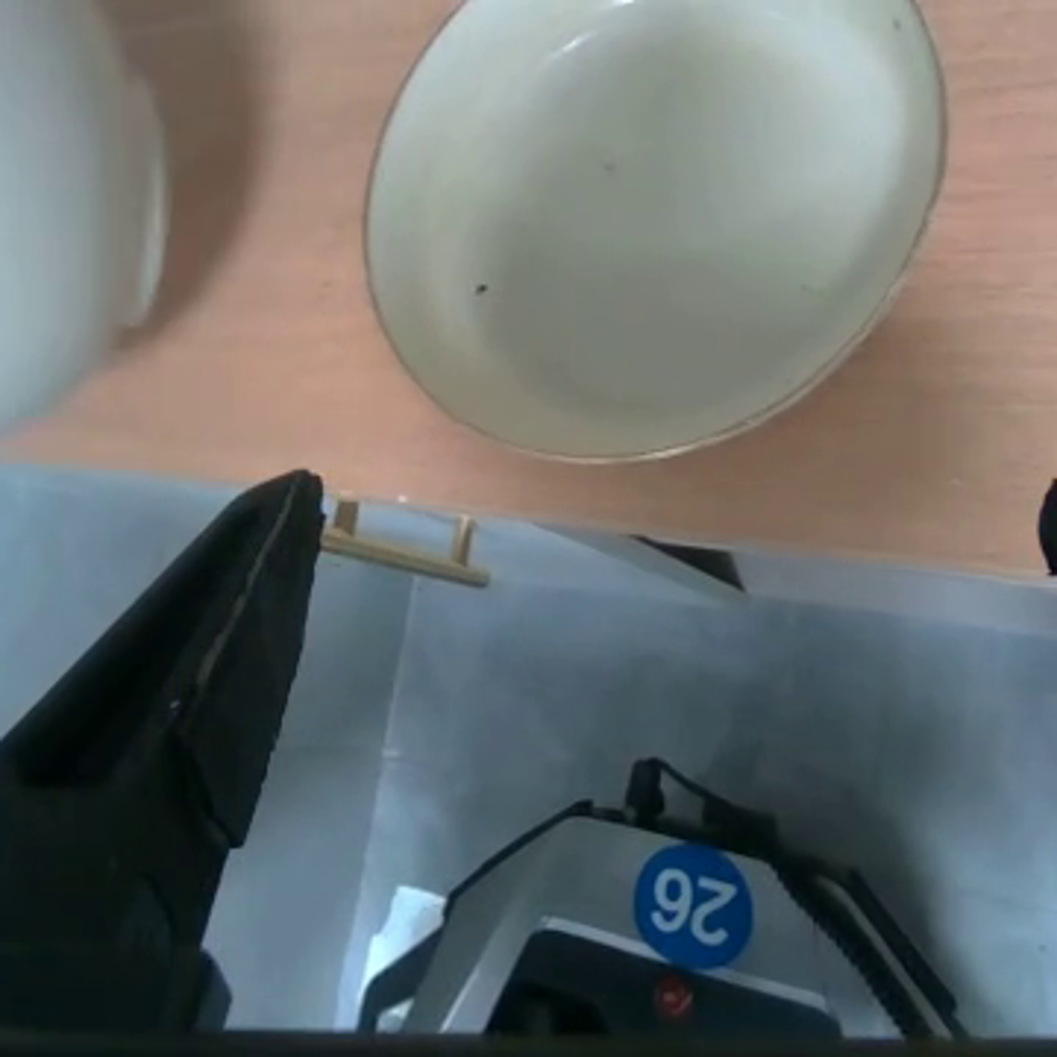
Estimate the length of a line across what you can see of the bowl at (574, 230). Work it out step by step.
Physical size ≈ 14.3 cm
Opposite edges: (368, 230), (923, 230)
Apparent size = 923 - 368 = 555 px
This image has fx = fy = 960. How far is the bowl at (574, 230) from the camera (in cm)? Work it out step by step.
Distance = focal length * physical size / apparent size = 960 * 14.3 / 555 = 24.7 cm
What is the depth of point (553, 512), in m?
0.26
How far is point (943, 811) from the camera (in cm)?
89.7
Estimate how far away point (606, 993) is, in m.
0.79
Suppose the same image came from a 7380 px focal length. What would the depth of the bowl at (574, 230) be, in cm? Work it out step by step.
Distance = focal length * physical size / apparent size = 7380 * 14.3 / 555 = 190.2 cm
